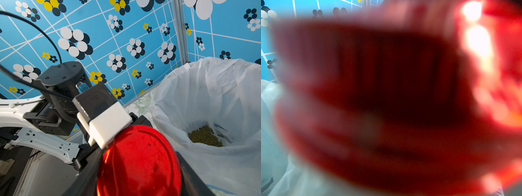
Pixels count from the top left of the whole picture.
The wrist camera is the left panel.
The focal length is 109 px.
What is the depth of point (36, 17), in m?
0.432
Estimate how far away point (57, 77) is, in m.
0.155
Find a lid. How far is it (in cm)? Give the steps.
Location: (141, 163)
Endpoints: (101, 160), (178, 160)
Size in pixels = 178 − 101 = 77 px
True size ≈ 5.0 cm
Distance = focal length × true size ÷ size in pixels = 109 × 5.0 ÷ 77 = 7.1 cm
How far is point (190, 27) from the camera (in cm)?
59.1
